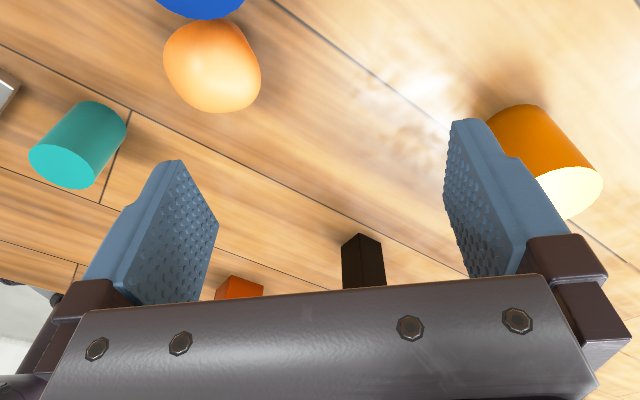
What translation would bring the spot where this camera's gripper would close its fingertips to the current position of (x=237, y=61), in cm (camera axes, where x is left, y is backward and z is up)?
(4.9, -7.5, 7.6)

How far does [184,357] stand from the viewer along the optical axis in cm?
6.3

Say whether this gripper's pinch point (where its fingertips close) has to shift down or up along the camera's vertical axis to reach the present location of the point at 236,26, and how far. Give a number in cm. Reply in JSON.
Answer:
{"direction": "up", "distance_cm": 10.6}

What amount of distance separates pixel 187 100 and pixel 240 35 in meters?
0.053

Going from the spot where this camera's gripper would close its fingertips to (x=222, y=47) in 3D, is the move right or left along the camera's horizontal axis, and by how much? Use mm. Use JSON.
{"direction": "left", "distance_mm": 57}

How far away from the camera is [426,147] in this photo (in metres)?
0.311

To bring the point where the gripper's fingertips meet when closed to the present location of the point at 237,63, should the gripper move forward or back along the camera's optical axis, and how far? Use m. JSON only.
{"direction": "forward", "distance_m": 0.075}

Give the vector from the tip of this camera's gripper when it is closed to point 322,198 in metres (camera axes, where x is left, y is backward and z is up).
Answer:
(-0.003, -0.228, -0.006)

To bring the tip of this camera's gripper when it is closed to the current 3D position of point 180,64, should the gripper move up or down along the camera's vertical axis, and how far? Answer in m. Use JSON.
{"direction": "up", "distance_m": 0.073}

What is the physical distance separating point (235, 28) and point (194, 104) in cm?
5.5

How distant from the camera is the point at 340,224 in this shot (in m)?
0.389

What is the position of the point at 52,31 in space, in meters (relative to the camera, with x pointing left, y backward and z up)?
(0.190, -0.242, 0.120)

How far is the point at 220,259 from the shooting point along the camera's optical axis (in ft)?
1.446

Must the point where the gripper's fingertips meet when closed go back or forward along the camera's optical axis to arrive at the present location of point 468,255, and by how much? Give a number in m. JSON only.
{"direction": "back", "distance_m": 0.022}

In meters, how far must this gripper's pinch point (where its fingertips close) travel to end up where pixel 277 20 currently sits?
0.159

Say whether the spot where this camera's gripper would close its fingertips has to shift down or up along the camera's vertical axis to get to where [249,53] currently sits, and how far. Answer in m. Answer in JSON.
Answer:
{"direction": "up", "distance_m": 0.084}

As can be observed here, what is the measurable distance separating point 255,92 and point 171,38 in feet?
0.189

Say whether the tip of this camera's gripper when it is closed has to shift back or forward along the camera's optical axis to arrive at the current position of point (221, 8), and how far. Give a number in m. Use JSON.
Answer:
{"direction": "forward", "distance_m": 0.026}

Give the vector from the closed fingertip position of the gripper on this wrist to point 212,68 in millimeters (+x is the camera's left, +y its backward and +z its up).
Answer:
(63, -70, 70)

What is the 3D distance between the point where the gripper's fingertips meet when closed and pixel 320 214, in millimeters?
247
